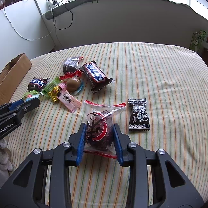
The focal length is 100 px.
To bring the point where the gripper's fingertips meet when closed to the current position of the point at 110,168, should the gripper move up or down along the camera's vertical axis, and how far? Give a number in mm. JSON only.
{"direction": "down", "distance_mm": 48}

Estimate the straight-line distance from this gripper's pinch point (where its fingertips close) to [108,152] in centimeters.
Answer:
3.7

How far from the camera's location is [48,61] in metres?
0.26

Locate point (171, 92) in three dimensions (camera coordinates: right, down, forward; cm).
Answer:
(12.2, -1.9, 14.6)

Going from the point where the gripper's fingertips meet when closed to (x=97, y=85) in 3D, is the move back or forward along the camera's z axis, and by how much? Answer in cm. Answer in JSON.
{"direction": "forward", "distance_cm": 3.1}

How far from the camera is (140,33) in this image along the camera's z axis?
0.49 m

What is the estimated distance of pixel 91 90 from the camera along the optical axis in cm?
16.1

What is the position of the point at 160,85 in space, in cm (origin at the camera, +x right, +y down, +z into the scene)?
(10.4, -3.3, 15.7)

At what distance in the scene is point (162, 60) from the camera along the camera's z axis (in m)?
0.19

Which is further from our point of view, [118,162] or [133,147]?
[118,162]

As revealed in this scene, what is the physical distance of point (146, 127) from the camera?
0.12 metres

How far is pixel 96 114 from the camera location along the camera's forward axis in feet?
0.35

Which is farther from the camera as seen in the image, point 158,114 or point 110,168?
point 158,114

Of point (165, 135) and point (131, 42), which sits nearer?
point (165, 135)

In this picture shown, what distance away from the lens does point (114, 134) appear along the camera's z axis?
10.3cm

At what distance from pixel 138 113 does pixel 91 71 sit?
0.350 feet

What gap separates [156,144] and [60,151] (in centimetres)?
11.5

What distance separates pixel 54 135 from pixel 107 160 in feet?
0.29

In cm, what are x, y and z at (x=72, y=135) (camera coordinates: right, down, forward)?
(-3.1, 3.1, 9.1)

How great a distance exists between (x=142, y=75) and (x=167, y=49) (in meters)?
0.15

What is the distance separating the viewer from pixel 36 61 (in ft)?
0.95

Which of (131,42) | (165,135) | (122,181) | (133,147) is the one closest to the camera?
(133,147)

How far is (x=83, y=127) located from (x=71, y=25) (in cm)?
70.1

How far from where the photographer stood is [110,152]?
0.344 ft

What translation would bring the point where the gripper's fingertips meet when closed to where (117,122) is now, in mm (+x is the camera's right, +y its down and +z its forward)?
(26, -6, 6)

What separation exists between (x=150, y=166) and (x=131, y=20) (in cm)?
67.9

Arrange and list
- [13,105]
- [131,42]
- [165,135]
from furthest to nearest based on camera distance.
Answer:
1. [131,42]
2. [13,105]
3. [165,135]
